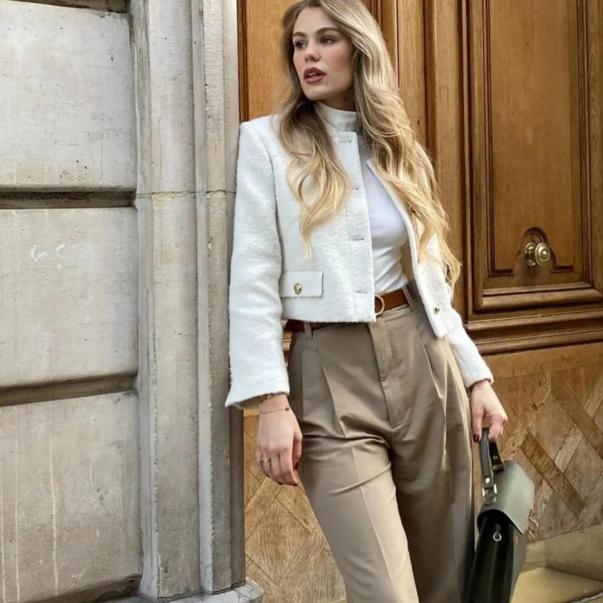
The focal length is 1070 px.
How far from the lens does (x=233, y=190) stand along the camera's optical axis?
2680 mm

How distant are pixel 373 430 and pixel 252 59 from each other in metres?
1.23

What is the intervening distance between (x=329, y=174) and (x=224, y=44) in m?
0.42

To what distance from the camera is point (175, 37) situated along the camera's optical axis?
260 centimetres

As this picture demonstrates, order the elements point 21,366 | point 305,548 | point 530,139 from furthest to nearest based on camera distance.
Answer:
1. point 530,139
2. point 305,548
3. point 21,366

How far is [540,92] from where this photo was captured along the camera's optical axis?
13.4 feet

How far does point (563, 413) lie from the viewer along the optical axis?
4.17 meters

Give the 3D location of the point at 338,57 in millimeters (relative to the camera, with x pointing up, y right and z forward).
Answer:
(616, 92, 2687)

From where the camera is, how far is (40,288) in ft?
8.13

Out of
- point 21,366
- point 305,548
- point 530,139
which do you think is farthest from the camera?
point 530,139

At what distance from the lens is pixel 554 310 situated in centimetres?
416

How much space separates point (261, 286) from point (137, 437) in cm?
49

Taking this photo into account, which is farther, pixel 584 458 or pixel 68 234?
pixel 584 458

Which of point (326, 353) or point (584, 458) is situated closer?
point (326, 353)

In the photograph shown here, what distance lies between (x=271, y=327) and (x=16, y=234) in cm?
62

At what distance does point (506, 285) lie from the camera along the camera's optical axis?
13.2 feet

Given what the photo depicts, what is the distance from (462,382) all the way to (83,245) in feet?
3.44

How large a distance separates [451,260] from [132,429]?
3.17ft

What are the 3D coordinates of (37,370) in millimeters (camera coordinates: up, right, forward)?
(-157, -604, 2481)

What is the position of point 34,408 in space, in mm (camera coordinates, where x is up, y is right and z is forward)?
(-245, -614, 2501)

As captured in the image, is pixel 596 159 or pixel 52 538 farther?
pixel 596 159

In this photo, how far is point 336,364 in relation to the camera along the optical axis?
2.60m

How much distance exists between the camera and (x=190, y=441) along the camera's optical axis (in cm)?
268
